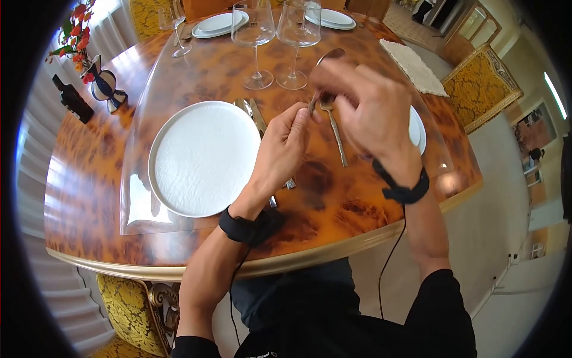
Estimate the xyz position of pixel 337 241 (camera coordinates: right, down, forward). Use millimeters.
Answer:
(74, 114, 315)

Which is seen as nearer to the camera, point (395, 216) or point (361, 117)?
point (361, 117)

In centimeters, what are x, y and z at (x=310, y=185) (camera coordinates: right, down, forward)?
(2.5, 1.3, 33.7)

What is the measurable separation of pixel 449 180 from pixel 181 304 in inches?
27.18

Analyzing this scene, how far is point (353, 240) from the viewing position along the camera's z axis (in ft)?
1.042

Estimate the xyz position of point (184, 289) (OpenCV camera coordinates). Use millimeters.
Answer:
(-178, 177, 210)

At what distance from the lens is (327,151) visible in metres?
0.361

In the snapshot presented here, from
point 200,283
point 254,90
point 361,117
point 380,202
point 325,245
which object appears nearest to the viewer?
point 361,117

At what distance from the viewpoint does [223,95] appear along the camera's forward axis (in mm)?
382

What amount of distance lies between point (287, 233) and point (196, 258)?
0.159m

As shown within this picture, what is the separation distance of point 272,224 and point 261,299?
35.5 cm

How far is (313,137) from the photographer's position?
367 millimetres

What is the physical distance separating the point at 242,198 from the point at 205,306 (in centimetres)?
19.1

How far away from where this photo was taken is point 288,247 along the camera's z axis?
302 millimetres

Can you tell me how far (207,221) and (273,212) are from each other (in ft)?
0.439

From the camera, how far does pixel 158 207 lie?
0.882 feet

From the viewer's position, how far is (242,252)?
0.267 m

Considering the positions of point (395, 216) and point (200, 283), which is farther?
point (395, 216)

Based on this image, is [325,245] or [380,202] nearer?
[325,245]

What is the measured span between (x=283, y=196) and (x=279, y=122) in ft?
0.486

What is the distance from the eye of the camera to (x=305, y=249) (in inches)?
12.05

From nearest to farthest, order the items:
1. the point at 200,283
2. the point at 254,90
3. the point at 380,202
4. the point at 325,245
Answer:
the point at 200,283 < the point at 325,245 < the point at 380,202 < the point at 254,90

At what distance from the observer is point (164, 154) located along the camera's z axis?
0.955ft
